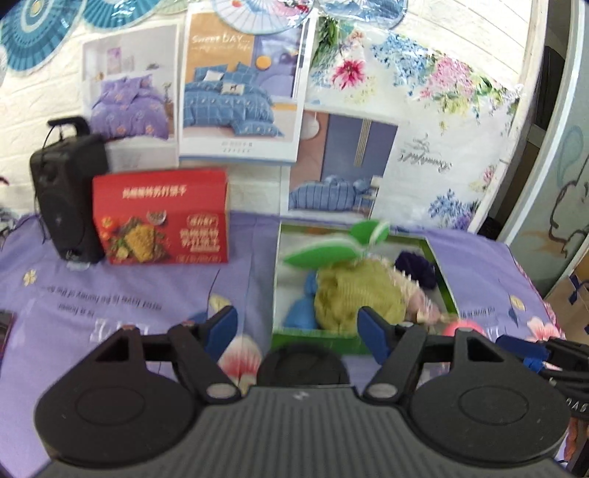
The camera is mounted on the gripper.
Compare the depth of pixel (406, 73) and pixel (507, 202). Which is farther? pixel (507, 202)
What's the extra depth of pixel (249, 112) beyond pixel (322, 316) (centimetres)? 6.9
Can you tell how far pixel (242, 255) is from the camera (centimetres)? 48.0
